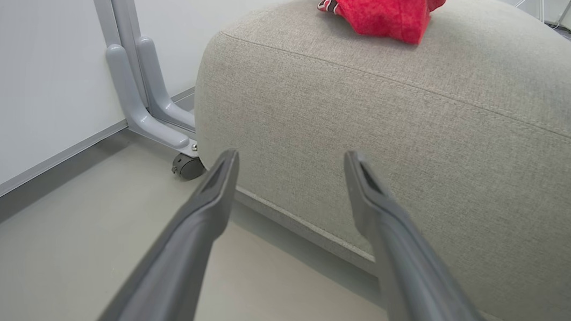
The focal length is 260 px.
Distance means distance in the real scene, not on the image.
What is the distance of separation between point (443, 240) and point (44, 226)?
0.60m

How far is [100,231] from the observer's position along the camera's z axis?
17.56 inches

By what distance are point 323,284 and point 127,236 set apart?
336 mm

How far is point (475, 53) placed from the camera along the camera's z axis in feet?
0.84

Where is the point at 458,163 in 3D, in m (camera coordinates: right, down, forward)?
(0.153, 0.003, 0.231)

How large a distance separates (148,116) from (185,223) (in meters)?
0.59

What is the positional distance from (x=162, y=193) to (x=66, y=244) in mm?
168

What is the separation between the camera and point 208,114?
0.36 metres

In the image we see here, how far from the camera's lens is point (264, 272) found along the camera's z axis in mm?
429

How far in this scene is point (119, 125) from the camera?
0.56m

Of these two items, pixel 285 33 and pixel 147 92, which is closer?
pixel 285 33

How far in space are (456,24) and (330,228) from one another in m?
0.30

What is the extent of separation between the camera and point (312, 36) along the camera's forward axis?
0.29 m

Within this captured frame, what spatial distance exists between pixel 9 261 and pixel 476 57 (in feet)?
2.23

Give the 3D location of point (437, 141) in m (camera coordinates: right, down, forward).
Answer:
(0.136, -0.017, 0.233)

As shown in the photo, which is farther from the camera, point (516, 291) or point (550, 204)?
point (516, 291)

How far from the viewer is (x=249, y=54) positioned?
11.81 inches

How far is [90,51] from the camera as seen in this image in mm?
451

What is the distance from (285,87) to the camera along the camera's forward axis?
0.927ft

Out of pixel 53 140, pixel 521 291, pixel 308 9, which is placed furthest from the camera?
pixel 53 140

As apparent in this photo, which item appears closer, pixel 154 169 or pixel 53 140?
pixel 53 140

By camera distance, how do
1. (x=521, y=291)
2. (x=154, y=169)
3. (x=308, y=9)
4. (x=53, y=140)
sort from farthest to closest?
(x=154, y=169) > (x=53, y=140) > (x=308, y=9) > (x=521, y=291)

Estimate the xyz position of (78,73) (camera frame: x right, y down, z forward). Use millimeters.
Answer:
(-369, -155, 448)
